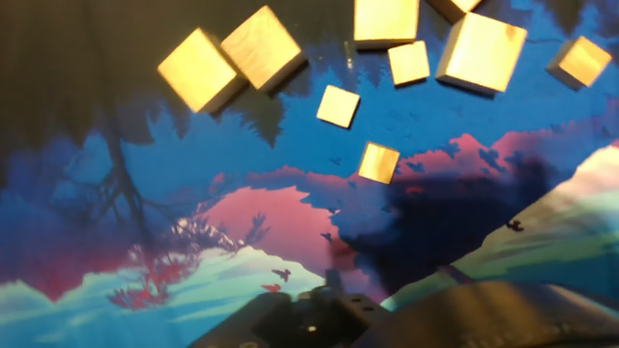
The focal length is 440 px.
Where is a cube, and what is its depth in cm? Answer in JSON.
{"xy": [581, 61], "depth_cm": 35.9}
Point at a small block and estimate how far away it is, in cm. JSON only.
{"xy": [340, 101], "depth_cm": 38.2}
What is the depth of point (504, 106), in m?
0.40
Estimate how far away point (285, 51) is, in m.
0.36
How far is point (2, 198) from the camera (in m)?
0.46
